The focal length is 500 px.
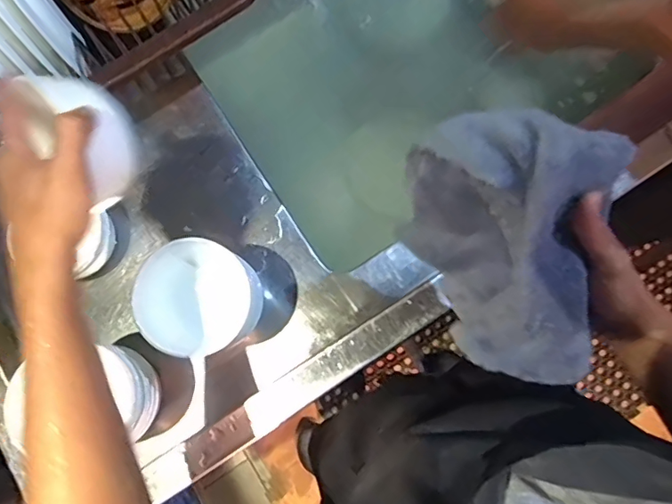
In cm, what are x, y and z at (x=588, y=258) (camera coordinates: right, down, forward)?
(16.0, 0.4, 32.5)

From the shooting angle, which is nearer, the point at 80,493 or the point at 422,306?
the point at 80,493

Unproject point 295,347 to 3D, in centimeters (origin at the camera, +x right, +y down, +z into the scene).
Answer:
(-4.8, 11.0, 57.6)

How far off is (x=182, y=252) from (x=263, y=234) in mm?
132

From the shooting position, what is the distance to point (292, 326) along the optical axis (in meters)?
0.582

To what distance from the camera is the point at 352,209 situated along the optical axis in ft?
2.876

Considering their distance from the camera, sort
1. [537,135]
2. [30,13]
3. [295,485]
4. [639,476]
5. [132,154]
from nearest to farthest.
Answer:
[639,476] → [537,135] → [132,154] → [30,13] → [295,485]

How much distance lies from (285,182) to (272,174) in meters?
0.026

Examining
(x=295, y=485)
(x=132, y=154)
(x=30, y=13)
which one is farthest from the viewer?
(x=295, y=485)

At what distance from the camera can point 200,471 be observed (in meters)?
0.495

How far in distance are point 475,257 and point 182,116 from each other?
42.7 cm

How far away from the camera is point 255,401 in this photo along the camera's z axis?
0.521m

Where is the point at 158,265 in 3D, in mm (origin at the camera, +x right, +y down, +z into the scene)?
(-165, 13, 461)

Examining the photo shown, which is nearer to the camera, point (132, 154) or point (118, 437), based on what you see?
point (118, 437)

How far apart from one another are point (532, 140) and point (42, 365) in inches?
12.81

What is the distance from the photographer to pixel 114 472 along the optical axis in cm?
30.1

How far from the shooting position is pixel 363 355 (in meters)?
0.526

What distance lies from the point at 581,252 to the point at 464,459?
6.46 inches

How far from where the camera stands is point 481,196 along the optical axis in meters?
0.359

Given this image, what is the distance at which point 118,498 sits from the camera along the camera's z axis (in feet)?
0.966

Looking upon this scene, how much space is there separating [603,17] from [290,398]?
0.500m

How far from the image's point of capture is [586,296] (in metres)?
0.330

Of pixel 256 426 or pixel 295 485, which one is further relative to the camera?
pixel 295 485
